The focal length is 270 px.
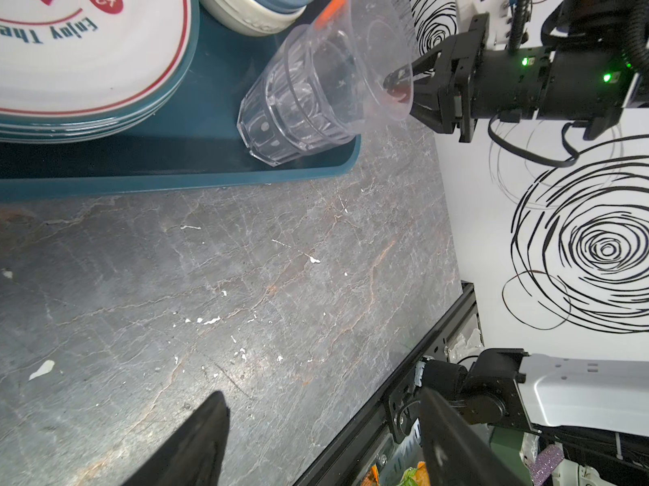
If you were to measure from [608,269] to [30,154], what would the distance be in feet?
2.522

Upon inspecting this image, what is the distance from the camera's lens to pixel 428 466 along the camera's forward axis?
8.5cm

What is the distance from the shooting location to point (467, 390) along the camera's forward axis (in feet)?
1.172

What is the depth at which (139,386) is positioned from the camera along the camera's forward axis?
0.188m

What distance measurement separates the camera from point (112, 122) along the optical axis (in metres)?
0.155

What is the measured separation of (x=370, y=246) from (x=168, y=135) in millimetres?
271

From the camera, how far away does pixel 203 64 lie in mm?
238

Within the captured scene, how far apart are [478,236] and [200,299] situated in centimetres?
59.8

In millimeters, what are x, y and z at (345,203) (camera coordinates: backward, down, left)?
(-359, -48, -27)

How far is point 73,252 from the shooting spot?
172mm

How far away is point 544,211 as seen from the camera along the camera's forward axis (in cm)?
53.2

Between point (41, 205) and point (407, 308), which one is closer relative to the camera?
point (41, 205)

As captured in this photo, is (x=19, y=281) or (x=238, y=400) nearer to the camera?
(x=19, y=281)

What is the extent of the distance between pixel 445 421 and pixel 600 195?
2.021 ft

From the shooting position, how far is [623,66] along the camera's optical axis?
209mm

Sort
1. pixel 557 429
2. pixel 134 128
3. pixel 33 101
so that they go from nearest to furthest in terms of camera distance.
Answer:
pixel 33 101 < pixel 134 128 < pixel 557 429

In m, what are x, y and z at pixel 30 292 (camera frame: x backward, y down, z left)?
(-0.157, 0.027, 0.170)
